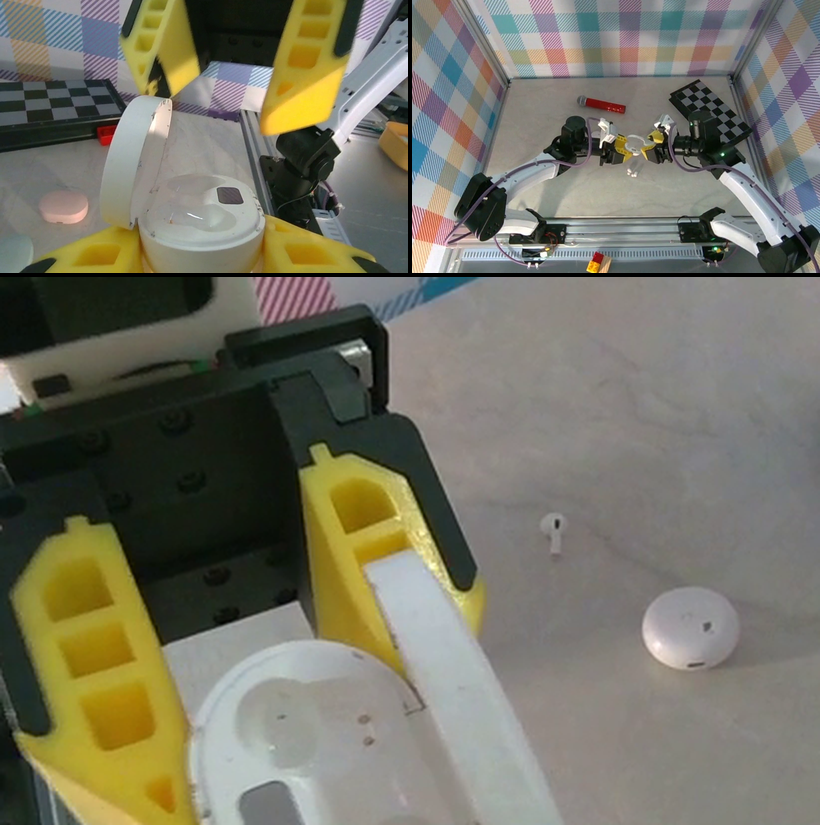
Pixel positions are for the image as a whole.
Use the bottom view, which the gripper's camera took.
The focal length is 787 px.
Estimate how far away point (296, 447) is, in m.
0.148
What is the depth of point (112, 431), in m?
0.148
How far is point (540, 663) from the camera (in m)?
0.442
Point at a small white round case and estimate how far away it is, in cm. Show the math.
Pixel: (690, 630)
Endpoints: (641, 628), (739, 628)
Apparent span = 739 - 641 = 98 px
Actual span ≈ 4.9 cm
Distance from the camera = focal length * actual span / apparent span = 787 * 4.9 / 98 = 39.4 cm
